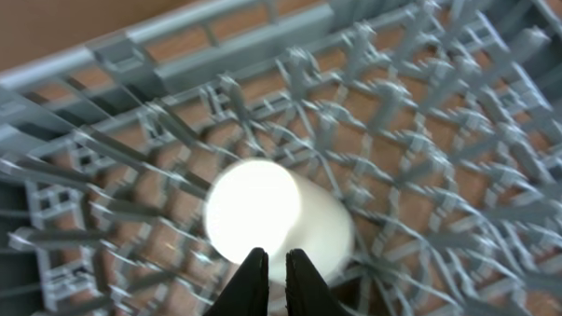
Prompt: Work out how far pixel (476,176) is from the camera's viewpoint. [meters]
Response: About 0.270m.

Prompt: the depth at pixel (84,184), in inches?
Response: About 10.6in.

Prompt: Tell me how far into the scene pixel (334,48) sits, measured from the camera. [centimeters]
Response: About 30.8cm.

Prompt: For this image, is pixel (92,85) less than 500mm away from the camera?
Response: Yes.

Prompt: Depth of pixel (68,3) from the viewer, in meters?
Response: About 0.276m.

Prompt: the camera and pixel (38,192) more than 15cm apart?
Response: Yes.

